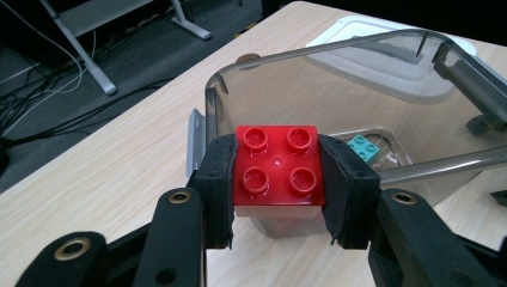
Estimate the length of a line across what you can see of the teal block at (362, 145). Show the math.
True size: about 3.3 cm
Edges: (354, 137), (374, 157)
Apparent size = sqrt((374 - 354)^2 + (157 - 137)^2) = 28 px
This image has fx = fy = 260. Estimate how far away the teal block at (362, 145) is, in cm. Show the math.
Distance = focal length * true size / apparent size = 260 * 3.3 / 28 = 30.6 cm
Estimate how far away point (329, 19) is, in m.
0.552
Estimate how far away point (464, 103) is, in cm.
23.6
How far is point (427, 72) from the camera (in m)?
0.269
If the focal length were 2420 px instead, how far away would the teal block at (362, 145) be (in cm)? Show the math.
Distance = focal length * true size / apparent size = 2420 * 3.3 / 28 = 285.2 cm
